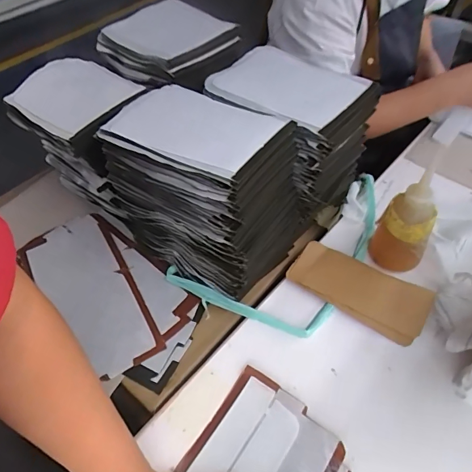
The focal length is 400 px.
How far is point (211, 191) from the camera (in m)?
0.423
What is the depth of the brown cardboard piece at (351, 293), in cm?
48.8
